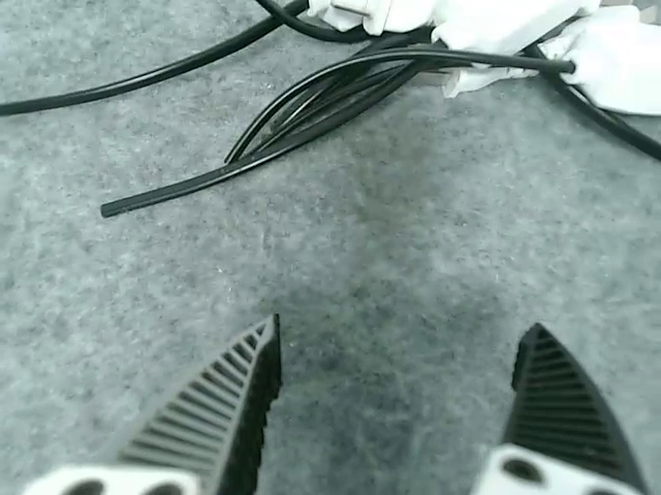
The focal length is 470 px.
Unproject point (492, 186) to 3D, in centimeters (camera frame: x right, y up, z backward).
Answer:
(5.1, 2.0, -14.5)

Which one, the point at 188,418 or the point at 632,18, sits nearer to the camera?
the point at 188,418

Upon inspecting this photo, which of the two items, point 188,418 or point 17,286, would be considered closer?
point 188,418

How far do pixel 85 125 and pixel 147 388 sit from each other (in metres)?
0.086

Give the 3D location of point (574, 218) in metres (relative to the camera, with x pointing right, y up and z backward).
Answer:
(0.075, 0.010, -0.143)

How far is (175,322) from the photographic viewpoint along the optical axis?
0.135 meters

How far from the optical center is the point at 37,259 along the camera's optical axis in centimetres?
13.9

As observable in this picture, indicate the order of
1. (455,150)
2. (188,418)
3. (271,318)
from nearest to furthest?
(188,418) < (271,318) < (455,150)

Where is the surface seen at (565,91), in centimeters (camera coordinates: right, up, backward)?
(7.6, 5.1, -15.0)

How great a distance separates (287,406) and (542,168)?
0.347ft

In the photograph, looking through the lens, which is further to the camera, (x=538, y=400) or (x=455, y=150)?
(x=455, y=150)

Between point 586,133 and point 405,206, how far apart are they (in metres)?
0.063

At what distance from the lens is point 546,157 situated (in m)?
0.147

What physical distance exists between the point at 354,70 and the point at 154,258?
8.5cm

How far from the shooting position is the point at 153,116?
151mm

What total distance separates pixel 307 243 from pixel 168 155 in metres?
0.053

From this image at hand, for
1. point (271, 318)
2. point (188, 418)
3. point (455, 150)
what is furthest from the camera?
point (455, 150)

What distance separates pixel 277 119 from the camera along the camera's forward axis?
0.149 m

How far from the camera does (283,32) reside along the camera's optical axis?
15.8cm

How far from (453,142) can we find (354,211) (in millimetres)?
39

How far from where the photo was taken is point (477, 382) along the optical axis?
133 mm

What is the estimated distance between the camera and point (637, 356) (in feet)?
0.442

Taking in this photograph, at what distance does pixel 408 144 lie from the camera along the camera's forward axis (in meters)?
0.148
